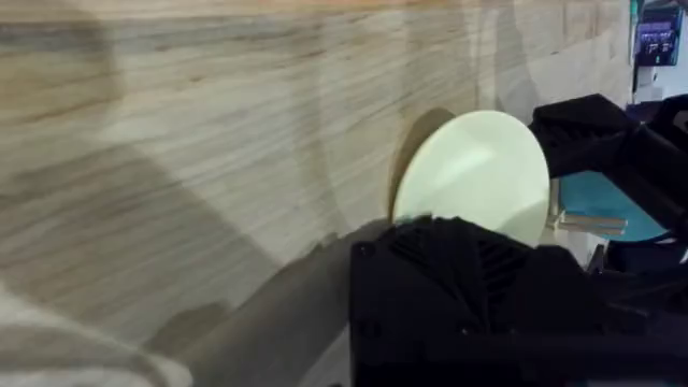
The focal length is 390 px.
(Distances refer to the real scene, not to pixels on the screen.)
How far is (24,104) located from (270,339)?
10.3 cm

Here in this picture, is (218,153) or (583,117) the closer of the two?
(218,153)

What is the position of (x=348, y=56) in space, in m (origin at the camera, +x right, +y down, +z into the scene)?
(0.003, -0.059, 0.163)

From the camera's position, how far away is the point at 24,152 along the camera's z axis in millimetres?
85

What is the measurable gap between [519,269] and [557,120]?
0.154 m

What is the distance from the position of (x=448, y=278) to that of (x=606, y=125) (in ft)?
0.616

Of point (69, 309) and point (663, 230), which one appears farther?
point (663, 230)

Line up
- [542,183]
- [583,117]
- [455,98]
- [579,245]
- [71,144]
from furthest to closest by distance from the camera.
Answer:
[579,245]
[583,117]
[455,98]
[542,183]
[71,144]

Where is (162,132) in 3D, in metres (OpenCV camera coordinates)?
(-0.049, -0.018, 0.107)

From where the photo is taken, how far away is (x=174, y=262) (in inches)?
4.46

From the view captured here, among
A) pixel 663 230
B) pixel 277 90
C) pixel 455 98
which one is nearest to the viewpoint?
pixel 277 90

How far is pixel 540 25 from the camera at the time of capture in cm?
35.6

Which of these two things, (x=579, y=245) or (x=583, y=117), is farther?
(x=579, y=245)

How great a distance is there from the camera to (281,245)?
144 millimetres

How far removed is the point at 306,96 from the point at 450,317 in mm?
94

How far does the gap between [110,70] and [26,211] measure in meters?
0.038

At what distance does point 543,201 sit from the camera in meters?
0.218

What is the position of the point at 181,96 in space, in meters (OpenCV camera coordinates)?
(-0.045, -0.029, 0.110)

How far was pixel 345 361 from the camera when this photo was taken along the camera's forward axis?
0.181 m

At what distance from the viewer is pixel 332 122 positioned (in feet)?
0.521

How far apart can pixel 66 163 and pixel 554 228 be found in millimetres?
430

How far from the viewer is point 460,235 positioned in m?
0.174

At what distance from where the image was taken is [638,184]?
26.9 cm
